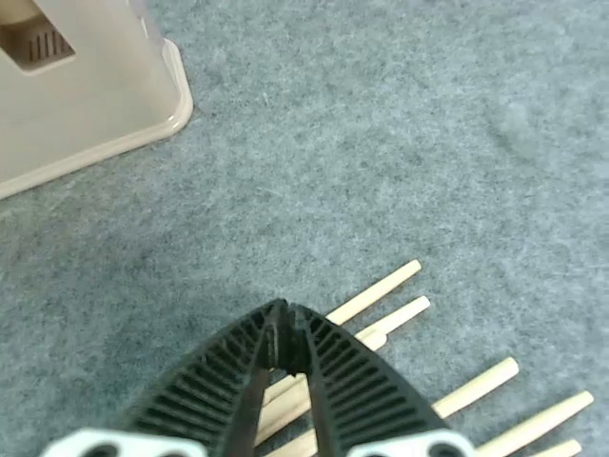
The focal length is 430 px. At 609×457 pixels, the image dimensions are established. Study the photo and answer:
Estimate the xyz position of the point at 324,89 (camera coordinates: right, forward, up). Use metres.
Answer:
(0.005, 0.217, 0.070)

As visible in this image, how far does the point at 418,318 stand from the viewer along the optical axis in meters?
0.164

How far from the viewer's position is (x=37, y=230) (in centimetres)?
20.3

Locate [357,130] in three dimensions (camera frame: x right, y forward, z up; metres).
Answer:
(0.020, 0.204, 0.047)

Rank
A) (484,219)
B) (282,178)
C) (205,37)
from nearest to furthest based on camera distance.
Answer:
1. (484,219)
2. (282,178)
3. (205,37)

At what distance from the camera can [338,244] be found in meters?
0.180

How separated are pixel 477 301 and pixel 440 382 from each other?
1.33 inches

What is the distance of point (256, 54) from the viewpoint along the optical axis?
234mm

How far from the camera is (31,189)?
0.702ft

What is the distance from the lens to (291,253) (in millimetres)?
181

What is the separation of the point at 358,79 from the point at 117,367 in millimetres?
171

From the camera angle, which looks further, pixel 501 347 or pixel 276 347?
pixel 501 347

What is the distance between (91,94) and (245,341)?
140 mm

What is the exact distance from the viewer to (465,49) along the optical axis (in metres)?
0.217

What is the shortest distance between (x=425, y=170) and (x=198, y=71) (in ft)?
0.441

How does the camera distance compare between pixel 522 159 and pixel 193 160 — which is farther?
pixel 193 160

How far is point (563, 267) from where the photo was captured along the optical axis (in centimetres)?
16.6

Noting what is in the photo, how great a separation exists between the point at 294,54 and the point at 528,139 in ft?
0.410

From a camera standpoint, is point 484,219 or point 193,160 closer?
point 484,219

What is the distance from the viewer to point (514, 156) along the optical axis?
188mm

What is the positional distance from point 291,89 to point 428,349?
14.2 centimetres

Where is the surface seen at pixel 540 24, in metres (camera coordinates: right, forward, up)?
(0.114, 0.219, 0.104)

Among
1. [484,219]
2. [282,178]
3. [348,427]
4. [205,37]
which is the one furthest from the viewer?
[205,37]
